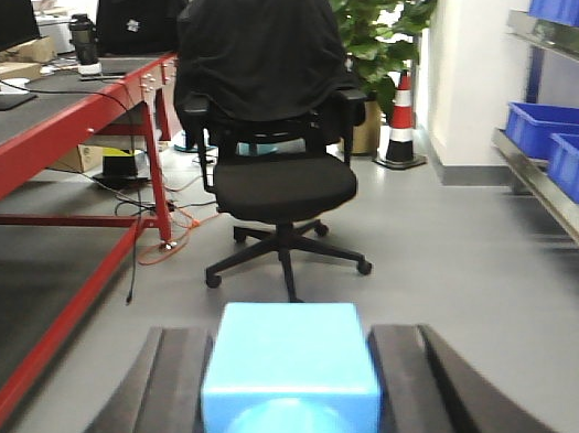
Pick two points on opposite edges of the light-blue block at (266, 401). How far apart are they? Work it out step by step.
True size: about 2.8 cm
Edge pixels: (202, 401), (379, 401)
Size in pixels = 379 - 202 = 177 px
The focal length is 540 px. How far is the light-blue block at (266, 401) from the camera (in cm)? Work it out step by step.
Depth = focal length * true size / size in pixels = 540 * 2.8 / 177 = 8.5 cm
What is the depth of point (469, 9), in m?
2.596
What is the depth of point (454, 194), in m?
2.886
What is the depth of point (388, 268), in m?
2.235
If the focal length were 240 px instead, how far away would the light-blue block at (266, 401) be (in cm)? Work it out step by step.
Depth = focal length * true size / size in pixels = 240 * 2.8 / 177 = 3.8 cm
